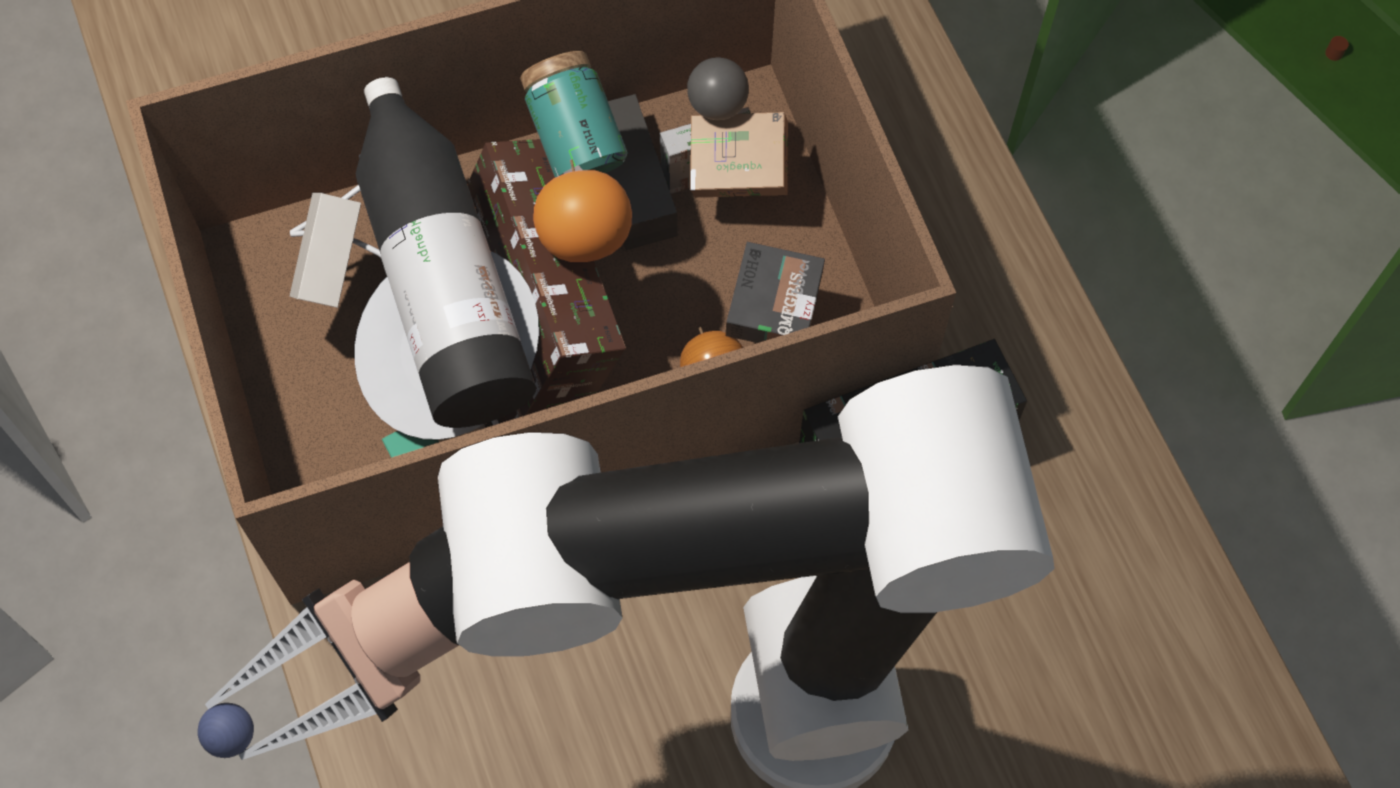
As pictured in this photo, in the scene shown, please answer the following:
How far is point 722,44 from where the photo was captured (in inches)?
71.82

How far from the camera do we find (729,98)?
5.601ft

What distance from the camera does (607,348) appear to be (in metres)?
1.590

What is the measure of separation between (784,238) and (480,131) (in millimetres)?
310

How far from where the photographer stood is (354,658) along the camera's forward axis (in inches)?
51.33

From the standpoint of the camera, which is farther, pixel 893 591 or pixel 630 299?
pixel 630 299

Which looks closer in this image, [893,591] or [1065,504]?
[893,591]

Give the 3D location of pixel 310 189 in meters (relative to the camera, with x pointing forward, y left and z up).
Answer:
(1.807, 0.373, 0.196)

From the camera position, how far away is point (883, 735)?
146.7 centimetres

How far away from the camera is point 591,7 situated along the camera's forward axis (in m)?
1.699

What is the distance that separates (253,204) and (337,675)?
1.535ft

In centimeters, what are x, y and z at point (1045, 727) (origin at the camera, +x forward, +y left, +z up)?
(161.7, -29.6, -28.5)

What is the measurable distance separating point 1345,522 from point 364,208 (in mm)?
1532

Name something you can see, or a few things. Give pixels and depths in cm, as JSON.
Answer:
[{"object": "ball", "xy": [225, 730], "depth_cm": 135.1}]

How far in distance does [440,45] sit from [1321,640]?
5.101 ft

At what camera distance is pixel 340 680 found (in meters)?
1.631

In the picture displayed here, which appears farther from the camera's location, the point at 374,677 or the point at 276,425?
the point at 276,425

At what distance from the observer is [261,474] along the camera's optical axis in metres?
1.660
